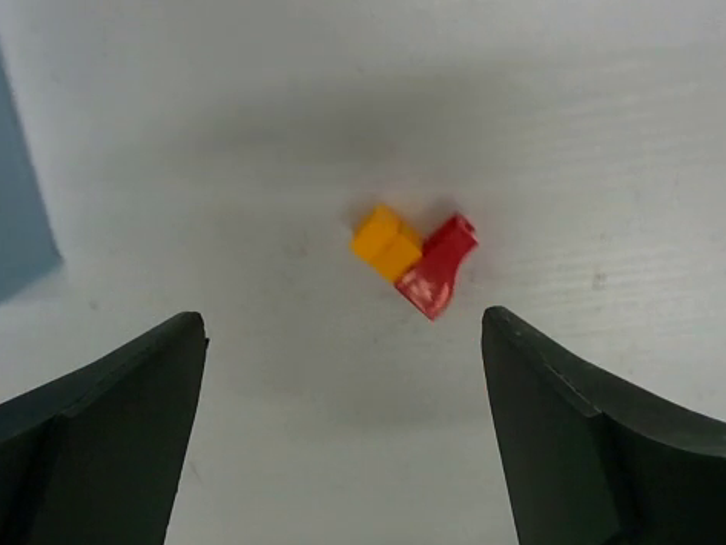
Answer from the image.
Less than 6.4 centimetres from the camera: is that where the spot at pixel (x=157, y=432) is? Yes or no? no
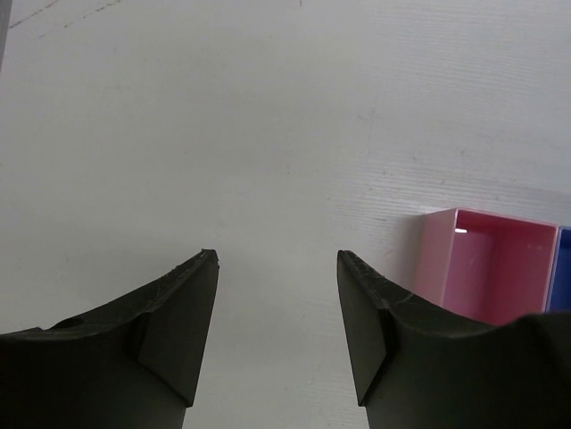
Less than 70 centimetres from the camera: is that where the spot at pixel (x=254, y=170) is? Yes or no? yes
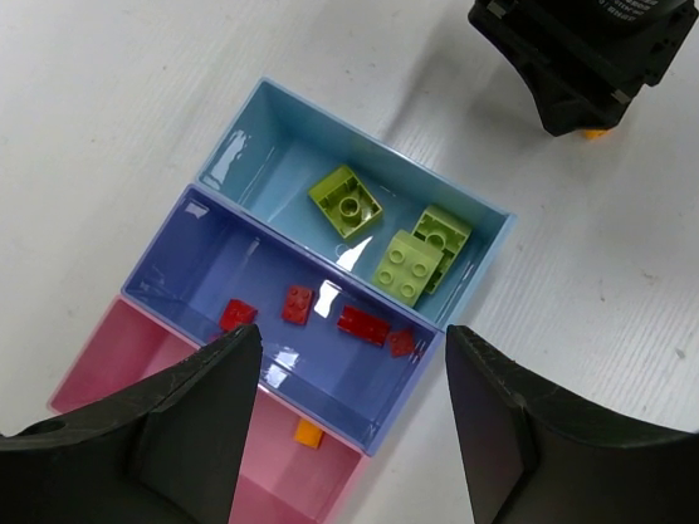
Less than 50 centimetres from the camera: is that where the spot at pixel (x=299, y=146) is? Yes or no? yes
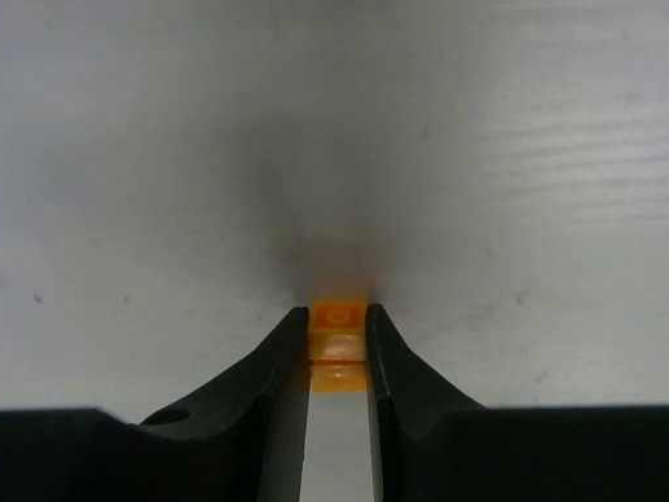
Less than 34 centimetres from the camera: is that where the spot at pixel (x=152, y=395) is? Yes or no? yes
